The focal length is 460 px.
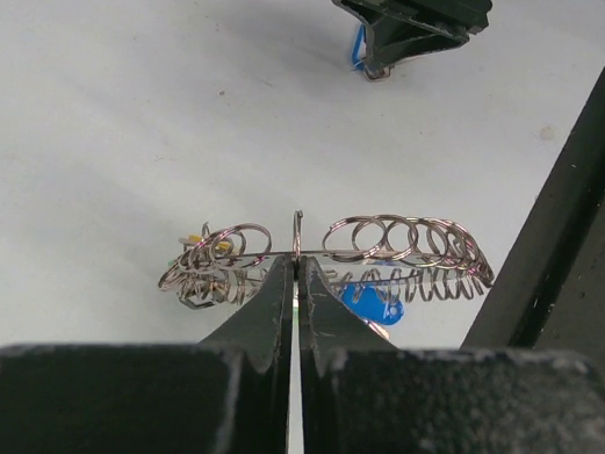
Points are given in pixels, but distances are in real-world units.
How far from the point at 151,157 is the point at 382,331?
8.24 inches

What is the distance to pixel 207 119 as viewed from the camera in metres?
0.345

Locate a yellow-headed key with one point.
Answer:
(217, 242)

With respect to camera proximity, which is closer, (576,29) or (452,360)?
(452,360)

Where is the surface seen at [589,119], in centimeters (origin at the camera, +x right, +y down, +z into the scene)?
(23.4, -8.8, 36.5)

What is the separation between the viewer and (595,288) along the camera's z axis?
0.327 metres

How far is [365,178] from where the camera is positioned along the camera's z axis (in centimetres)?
34.1

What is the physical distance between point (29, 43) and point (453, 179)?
350 millimetres

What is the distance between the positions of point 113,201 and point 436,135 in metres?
0.248

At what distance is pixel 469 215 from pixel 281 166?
0.145 metres

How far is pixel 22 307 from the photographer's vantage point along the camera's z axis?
0.307 metres

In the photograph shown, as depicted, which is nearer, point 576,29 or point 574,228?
point 574,228

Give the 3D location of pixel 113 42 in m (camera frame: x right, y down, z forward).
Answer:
(-0.152, -0.148, 0.356)

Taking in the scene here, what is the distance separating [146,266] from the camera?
318 mm

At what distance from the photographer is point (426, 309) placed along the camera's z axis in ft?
1.057

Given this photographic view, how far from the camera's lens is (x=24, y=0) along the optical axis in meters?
0.361

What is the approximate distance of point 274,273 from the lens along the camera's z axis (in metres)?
0.126

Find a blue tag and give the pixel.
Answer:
[375,304]

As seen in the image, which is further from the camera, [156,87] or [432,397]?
[156,87]
